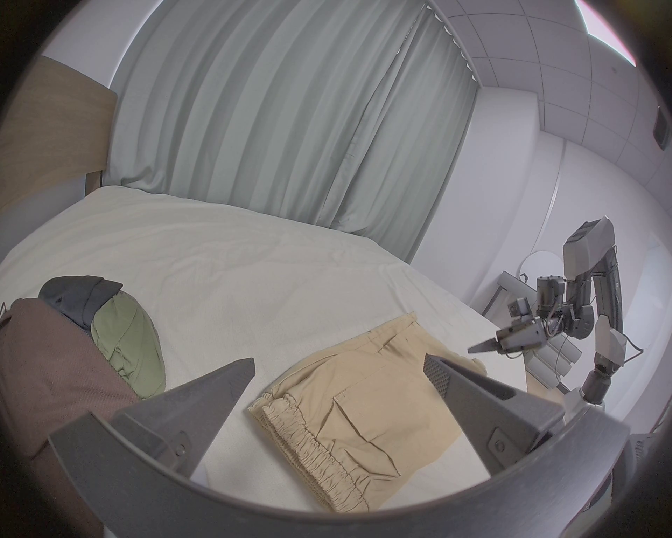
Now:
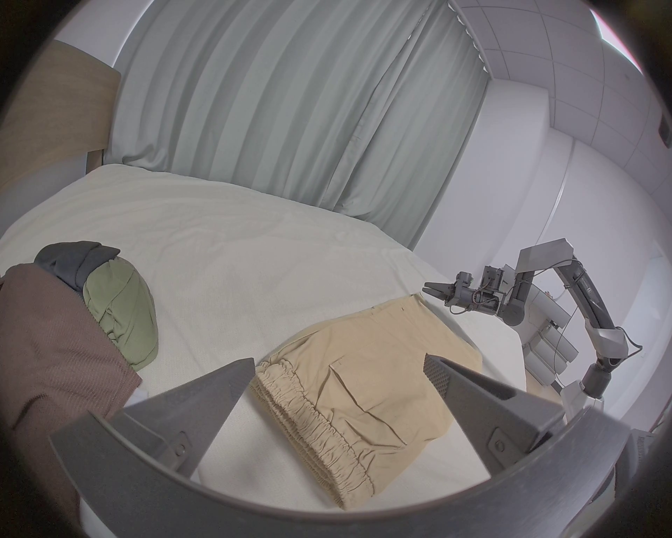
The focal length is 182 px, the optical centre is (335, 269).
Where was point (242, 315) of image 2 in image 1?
[243, 347]
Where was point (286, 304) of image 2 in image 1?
[285, 334]
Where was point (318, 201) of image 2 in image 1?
[315, 219]
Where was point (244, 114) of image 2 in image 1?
[239, 135]
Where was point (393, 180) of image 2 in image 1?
[388, 195]
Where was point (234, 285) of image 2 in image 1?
[234, 316]
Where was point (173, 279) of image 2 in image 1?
[175, 312]
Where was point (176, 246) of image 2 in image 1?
[177, 276]
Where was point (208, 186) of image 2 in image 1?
[205, 209]
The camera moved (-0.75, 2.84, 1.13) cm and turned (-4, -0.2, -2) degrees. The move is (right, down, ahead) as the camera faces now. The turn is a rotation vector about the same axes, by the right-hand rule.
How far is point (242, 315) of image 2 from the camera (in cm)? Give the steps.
In image 1: (243, 347)
Lens distortion: too large to triangulate
Depth by eye ≈ 23.4 cm
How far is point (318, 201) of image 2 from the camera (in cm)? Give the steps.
In image 1: (315, 219)
Lens distortion: small
Without the rotation = (315, 219) rotated by (4, 0.2, 2) degrees = (317, 204)
Disparity in y = 204 - 201 = 3 px, too small to triangulate
Depth by eye ≈ 126.5 cm
